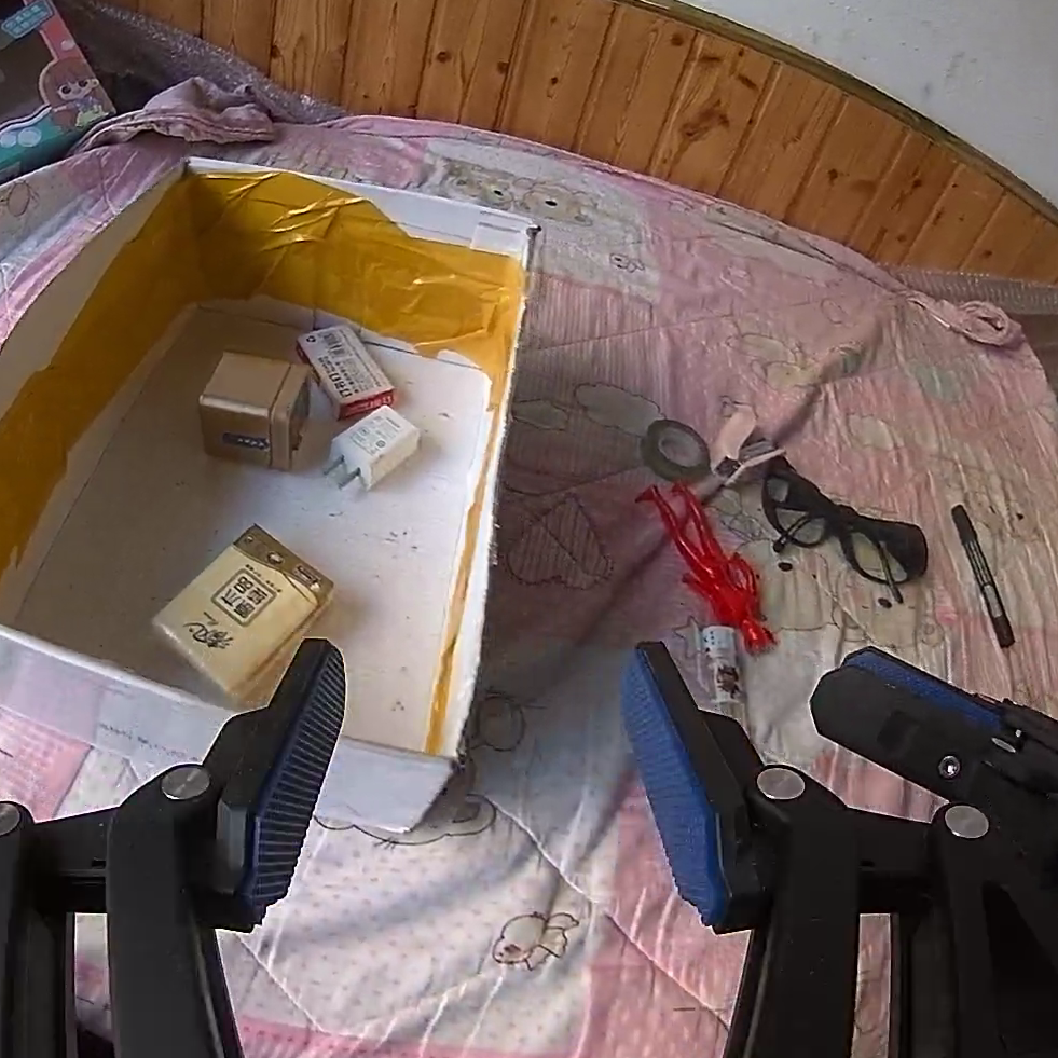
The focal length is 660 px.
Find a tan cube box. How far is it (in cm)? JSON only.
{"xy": [253, 408], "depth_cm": 33.2}
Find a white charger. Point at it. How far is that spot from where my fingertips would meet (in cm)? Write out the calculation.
Where the fingertips would meet: pixel (479, 654), depth: about 13.1 cm
White charger: pixel (375, 449), depth: about 36.4 cm
Ahead = object depth - fingertip depth = 36.4 - 13.1 = 23.3 cm
Right of the fingertips: about -5.8 cm
Down from the fingertips: about -5.3 cm
Straight-line distance = sqrt(ahead^2 + right^2 + down^2) = sqrt(23.3^2 + (-5.8)^2 + (-5.3)^2) = 24.6 cm
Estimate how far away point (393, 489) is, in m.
0.376
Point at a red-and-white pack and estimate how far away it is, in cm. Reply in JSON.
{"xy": [348, 370], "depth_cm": 40.7}
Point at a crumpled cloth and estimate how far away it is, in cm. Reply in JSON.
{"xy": [192, 114], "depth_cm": 53.5}
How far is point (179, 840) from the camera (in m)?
0.065
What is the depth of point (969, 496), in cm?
49.5
